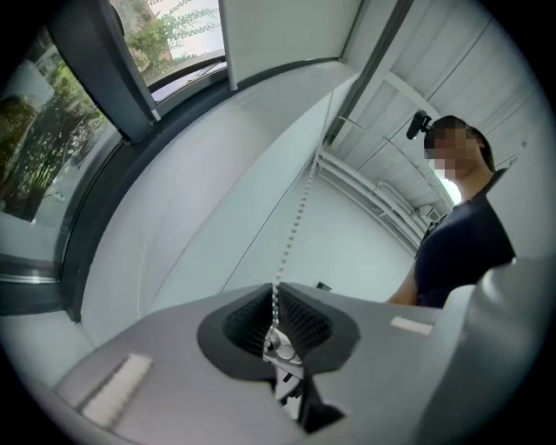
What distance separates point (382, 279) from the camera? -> 5.8 ft.
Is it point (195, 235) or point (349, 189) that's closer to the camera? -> Point (195, 235).
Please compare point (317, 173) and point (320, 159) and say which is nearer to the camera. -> Point (320, 159) sits closer.
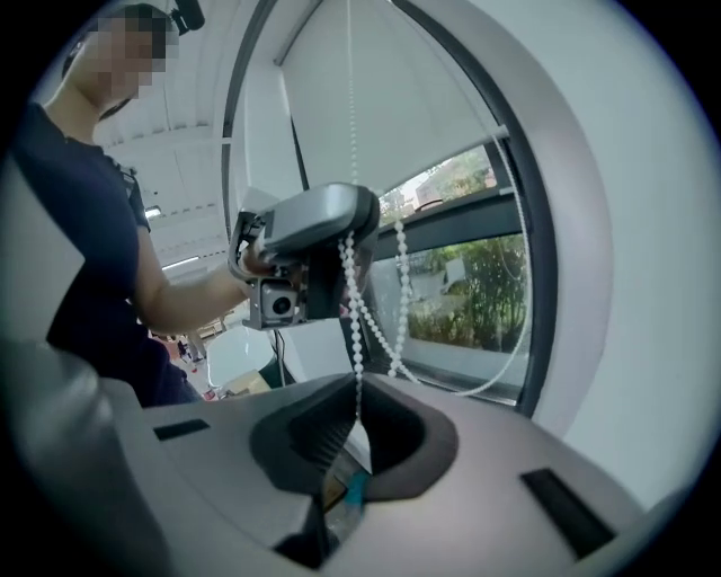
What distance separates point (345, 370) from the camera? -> 2.7 ft.
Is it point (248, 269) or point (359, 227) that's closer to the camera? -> Point (359, 227).
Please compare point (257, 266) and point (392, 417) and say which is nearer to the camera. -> Point (392, 417) sits closer.
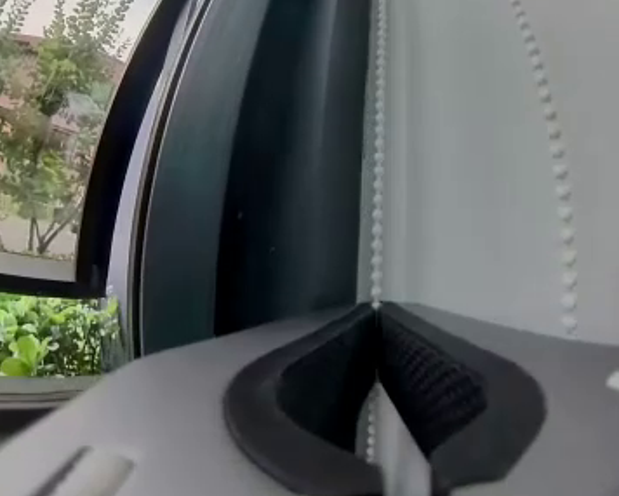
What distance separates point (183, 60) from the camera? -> 0.3 ft.
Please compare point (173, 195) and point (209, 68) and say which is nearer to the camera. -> Point (209, 68) sits closer.
